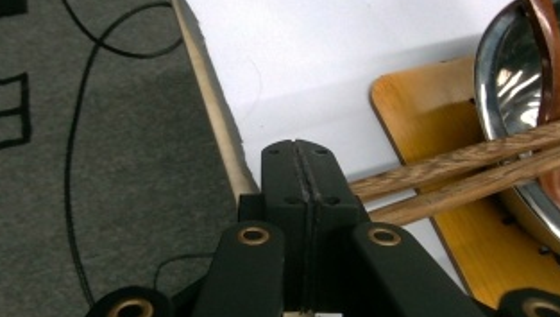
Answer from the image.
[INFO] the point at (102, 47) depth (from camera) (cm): 102.1
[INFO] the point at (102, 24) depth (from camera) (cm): 105.4
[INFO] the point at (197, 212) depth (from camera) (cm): 85.4
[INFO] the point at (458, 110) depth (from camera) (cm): 19.1
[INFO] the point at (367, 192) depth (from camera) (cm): 10.9
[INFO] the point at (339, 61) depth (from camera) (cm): 20.3
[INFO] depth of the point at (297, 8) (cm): 21.6
